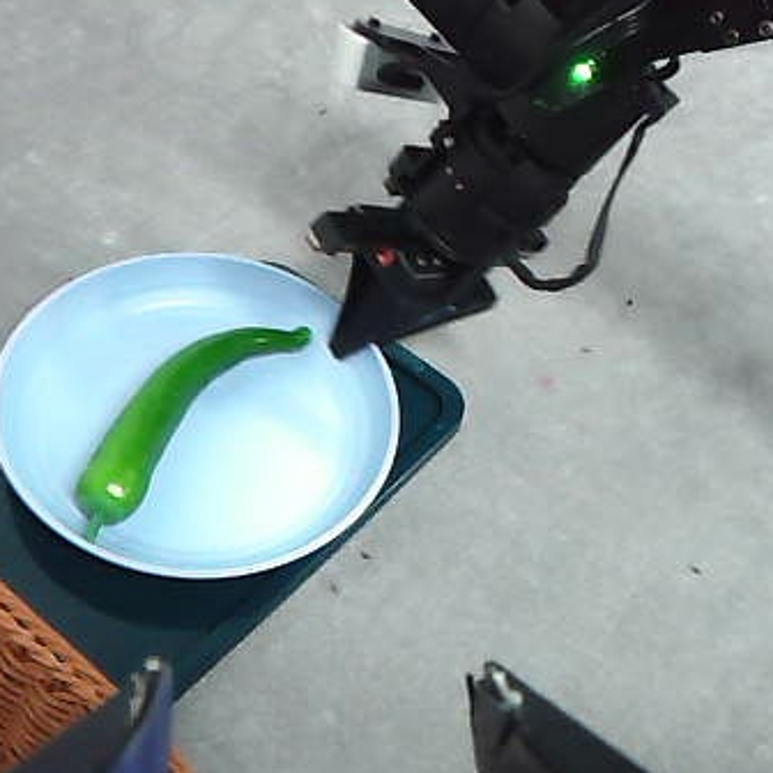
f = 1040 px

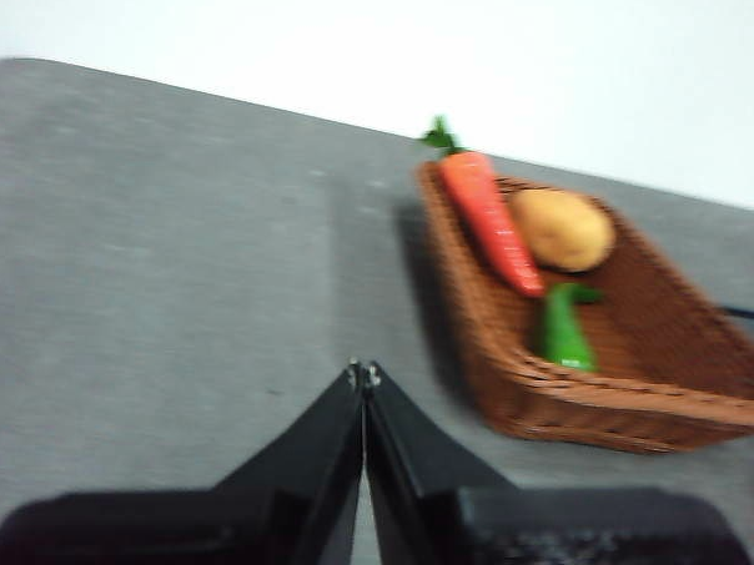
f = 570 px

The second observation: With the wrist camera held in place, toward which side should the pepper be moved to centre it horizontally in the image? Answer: left
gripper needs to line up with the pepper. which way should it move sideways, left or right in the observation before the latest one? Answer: left
